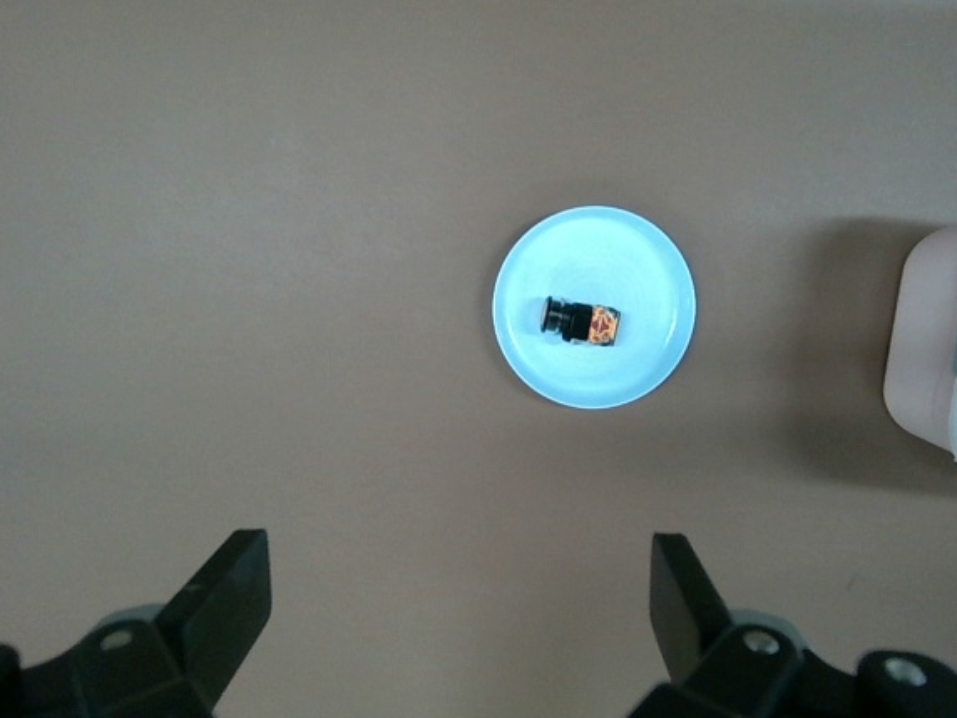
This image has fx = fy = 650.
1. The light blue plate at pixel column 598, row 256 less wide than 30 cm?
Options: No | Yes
Yes
